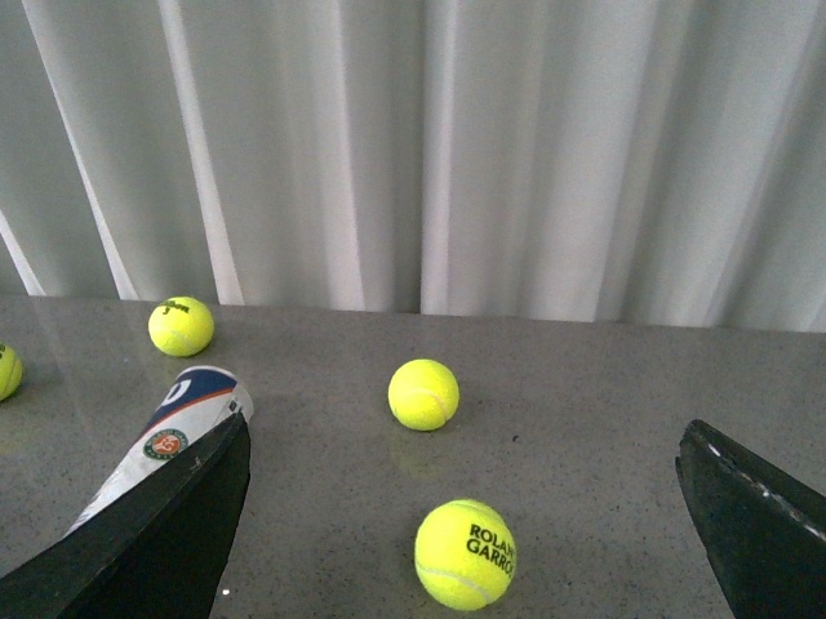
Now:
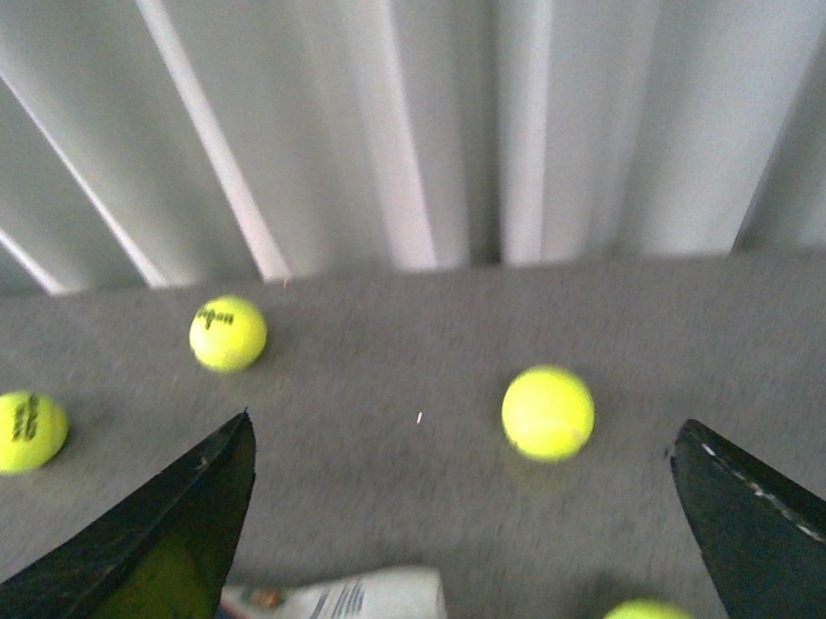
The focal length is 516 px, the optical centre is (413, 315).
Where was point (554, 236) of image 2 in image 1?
[458, 291]
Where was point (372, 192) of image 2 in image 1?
[320, 238]
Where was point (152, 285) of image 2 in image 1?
[123, 298]
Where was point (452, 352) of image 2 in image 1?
[362, 363]
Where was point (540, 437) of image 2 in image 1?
[412, 404]
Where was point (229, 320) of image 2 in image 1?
[185, 310]
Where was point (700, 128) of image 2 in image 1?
[562, 217]
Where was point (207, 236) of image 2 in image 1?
[180, 261]
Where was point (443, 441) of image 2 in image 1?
[340, 418]
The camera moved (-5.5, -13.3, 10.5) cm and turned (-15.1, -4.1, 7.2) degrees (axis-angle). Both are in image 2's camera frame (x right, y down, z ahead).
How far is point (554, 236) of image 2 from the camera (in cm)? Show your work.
Match in image 1: (458, 291)
Lens distortion: small
With the camera's turn undone = (458, 291) rotated by (15.1, 4.1, -7.2) degrees = (486, 141)
Parallax in y = 141 - 236 = -95 px
Pixels from centre = 141 - 315 = -174 px
Depth = (focal length * move down - pixels from centre * move ahead) / parallax = (516 * (-13.3) - (-174) * 10.5) / (-95) = (-6862.8 - (-1827)) / (-95) = -5035.8 / (-95) = 53.0 cm
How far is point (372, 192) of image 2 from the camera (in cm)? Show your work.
Match in image 1: (320, 238)
Lens distortion: small
With the camera's turn undone = (320, 238) rotated by (15.1, 4.1, -7.2) degrees = (334, 103)
Parallax in y = 103 - 192 = -89 px
Pixels from centre = 103 - 315 = -212 px
Depth = (focal length * move down - pixels from centre * move ahead) / parallax = (516 * (-13.3) - (-212) * 10.5) / (-89) = (-6862.8 - (-2226)) / (-89) = -4636.8 / (-89) = 52.1 cm
